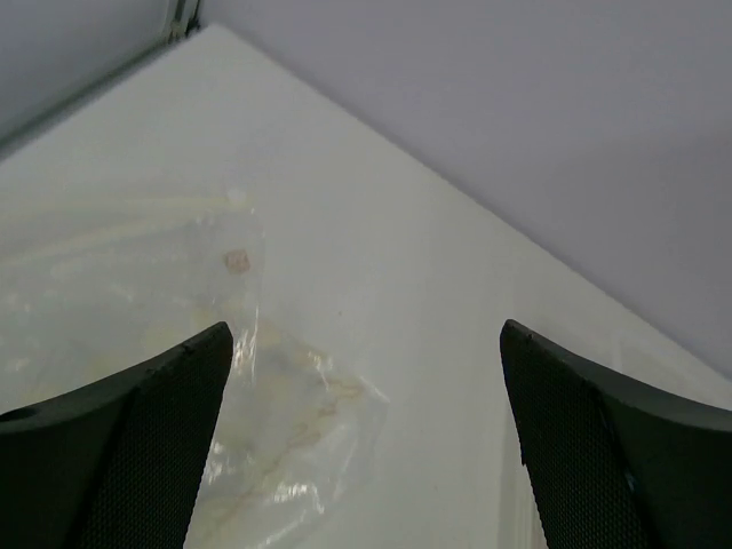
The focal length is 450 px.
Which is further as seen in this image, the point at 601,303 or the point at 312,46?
the point at 601,303

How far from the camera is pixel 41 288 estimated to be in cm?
31.8

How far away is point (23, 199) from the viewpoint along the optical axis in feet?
1.135

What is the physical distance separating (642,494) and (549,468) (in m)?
0.040

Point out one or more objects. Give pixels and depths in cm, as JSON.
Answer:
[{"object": "bag", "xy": [275, 422], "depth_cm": 35.1}]

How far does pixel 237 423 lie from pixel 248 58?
1.549ft

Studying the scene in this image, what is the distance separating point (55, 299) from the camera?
319mm

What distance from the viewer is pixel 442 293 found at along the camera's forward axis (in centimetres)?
52.9

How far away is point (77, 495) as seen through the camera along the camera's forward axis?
0.072m

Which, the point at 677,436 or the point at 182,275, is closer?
the point at 677,436

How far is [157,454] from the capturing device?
9.9 centimetres

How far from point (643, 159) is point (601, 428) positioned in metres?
0.618

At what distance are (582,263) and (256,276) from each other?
21.53 inches

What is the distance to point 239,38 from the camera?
1.959ft

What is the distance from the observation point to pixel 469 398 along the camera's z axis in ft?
1.527

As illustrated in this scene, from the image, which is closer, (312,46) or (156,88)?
(156,88)

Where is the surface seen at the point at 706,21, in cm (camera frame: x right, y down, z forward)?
(35.5, -27.1, 46.8)

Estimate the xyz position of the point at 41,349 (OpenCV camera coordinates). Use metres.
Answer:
(-0.222, 0.048, 0.299)
